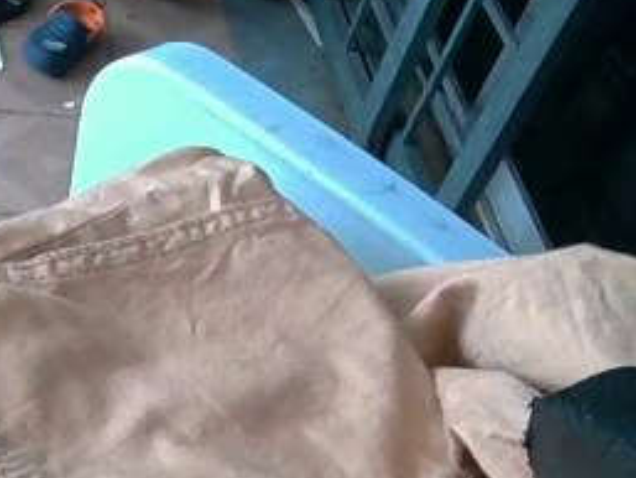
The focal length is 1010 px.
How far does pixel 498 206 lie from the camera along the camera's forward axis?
1.244 meters

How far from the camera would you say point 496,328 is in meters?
0.264

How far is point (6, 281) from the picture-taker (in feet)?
0.755

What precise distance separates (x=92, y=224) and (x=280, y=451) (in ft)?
0.257

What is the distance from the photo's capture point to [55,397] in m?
0.216

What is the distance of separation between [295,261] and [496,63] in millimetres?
926

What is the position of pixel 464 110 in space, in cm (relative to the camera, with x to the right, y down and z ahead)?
(16.4, -14.6, 122.2)

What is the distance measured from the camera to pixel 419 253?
33.3 centimetres

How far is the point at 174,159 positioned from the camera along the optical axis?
28.3 centimetres

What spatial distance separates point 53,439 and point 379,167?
0.635ft

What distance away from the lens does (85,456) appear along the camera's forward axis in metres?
0.207

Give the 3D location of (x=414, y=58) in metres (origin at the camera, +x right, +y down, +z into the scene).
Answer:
(0.106, -0.205, 1.213)

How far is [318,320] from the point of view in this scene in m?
0.254

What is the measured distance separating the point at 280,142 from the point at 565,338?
143mm

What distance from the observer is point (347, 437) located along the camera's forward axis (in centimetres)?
23.2

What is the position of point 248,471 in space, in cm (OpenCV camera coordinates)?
(-1.5, 5.1, 21.5)

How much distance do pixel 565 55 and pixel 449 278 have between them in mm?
799

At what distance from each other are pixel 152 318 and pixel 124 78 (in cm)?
17.1
